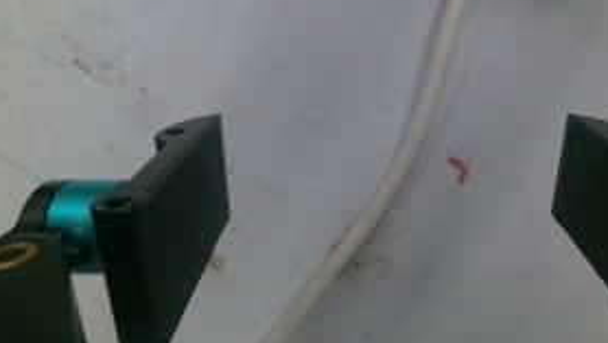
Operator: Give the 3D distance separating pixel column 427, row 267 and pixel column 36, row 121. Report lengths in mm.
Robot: 189
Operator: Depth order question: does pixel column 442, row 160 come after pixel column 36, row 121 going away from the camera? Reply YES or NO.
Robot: NO.
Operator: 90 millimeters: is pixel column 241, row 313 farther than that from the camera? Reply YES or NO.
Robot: YES.
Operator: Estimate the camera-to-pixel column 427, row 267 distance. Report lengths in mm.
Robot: 186
